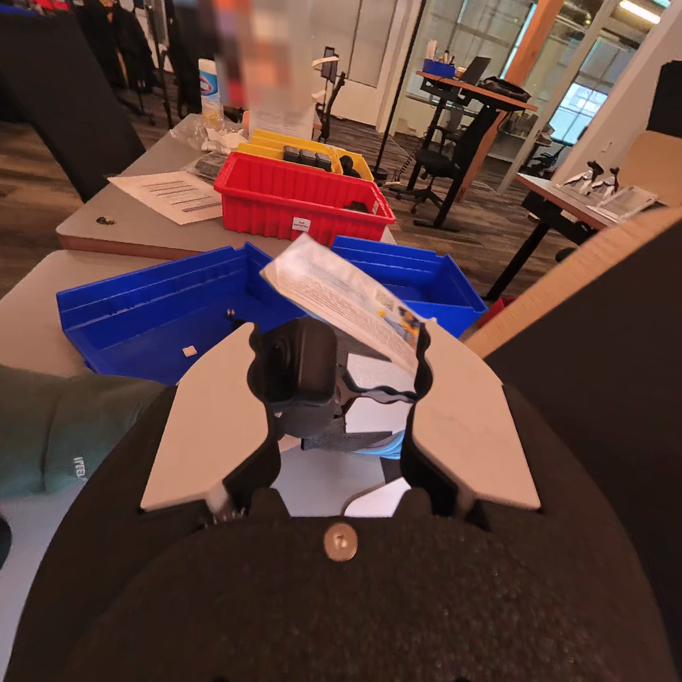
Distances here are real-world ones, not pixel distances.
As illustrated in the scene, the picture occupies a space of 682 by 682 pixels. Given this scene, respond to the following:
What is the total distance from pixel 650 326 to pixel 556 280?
69 millimetres

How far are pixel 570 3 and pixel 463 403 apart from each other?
693.0cm

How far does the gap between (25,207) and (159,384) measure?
2.60 m

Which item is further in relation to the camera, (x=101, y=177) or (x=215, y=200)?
(x=101, y=177)

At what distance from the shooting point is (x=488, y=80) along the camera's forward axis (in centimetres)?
244.6

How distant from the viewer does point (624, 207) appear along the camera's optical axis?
4.748 feet

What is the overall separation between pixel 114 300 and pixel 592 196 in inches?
94.78

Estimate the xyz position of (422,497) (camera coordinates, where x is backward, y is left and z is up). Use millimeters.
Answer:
(-59, -17, -32)

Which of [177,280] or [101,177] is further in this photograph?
[101,177]

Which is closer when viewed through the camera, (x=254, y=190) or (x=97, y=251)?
(x=97, y=251)

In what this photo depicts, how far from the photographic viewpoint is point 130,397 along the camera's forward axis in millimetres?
248

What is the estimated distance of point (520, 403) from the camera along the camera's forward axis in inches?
3.25

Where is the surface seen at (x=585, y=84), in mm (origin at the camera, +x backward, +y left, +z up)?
(-4142, -3540, 3720)

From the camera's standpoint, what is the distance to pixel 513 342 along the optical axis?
233 millimetres

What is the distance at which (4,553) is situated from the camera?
0.830ft

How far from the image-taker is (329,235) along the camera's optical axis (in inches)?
28.18

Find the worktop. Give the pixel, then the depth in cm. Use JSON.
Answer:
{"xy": [29, 332], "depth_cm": 41.3}

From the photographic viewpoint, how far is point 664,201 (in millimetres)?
1287
